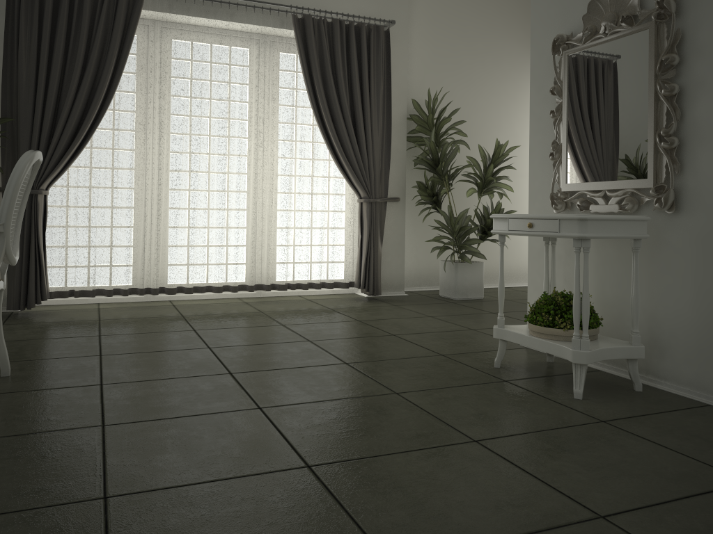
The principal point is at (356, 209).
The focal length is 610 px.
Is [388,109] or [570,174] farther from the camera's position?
[388,109]

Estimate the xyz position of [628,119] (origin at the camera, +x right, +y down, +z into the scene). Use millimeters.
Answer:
(1330, -440, 3008)

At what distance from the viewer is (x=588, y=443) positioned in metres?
2.15

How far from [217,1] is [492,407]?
4259 millimetres

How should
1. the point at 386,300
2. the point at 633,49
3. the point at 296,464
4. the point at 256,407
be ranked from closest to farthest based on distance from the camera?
the point at 296,464 → the point at 256,407 → the point at 633,49 → the point at 386,300

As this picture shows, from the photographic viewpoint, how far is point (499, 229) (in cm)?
319

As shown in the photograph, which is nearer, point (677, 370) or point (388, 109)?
point (677, 370)

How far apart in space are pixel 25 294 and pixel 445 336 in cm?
312

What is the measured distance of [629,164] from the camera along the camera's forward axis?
300 cm

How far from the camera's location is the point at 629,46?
3.01 m

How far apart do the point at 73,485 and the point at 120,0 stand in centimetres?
411

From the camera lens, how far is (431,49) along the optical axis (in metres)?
6.62

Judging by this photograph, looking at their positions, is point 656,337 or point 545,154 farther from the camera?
point 545,154

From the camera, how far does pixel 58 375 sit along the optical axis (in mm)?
2941

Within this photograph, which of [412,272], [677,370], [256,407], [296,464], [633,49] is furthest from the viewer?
[412,272]

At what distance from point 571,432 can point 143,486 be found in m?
1.49

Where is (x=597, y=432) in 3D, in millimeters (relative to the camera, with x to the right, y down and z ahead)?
(885, 822, 2254)

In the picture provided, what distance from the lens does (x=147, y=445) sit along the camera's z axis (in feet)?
6.79

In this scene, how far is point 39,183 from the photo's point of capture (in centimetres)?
459

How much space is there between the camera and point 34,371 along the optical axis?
300 centimetres

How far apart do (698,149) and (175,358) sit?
2777mm

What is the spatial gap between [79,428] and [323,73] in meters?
4.00

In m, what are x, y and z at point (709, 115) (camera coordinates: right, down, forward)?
(1.54, -0.41, 2.68)
